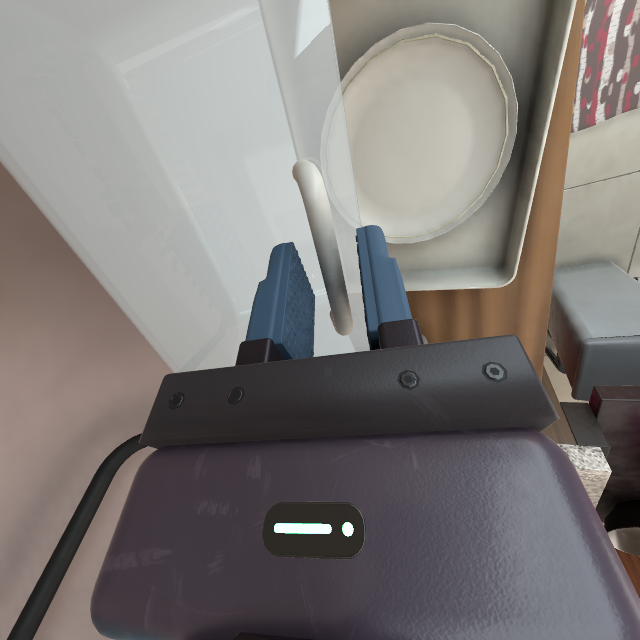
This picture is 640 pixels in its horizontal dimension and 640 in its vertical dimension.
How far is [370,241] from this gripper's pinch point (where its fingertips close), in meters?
0.030

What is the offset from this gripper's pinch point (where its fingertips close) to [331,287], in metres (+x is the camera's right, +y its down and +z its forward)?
(-0.001, 0.010, -0.002)

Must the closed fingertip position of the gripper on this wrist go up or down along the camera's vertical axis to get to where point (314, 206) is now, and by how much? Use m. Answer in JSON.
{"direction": "up", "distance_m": 0.019}

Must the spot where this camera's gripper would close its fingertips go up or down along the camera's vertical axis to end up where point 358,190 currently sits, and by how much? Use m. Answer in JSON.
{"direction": "up", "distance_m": 0.148}

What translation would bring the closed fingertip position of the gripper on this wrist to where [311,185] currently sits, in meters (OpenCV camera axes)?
(-0.009, -0.026, -0.026)

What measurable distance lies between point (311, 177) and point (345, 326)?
0.071 m

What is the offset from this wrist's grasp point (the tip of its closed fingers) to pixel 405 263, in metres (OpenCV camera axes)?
(0.132, -0.066, 0.306)

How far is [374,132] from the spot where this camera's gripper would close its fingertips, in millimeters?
275

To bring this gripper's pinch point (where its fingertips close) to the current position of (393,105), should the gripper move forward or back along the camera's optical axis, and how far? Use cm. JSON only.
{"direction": "forward", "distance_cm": 16.6}

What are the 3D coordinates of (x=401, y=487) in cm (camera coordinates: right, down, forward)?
(1.5, 3.1, 4.9)

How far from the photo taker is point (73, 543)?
220 millimetres

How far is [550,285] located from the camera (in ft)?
1.295

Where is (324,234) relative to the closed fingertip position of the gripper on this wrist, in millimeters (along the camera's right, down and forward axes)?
(-4, -10, -17)

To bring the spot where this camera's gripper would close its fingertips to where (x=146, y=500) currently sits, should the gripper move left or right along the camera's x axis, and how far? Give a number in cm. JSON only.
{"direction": "left", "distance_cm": 4.4}

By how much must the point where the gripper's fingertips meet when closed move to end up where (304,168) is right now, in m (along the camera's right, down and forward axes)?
(-0.012, -0.034, -0.023)

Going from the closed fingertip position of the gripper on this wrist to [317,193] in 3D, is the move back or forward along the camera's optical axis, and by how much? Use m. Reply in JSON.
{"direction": "back", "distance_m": 0.025}

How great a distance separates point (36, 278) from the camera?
25.5 centimetres

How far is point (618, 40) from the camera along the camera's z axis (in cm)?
71.5
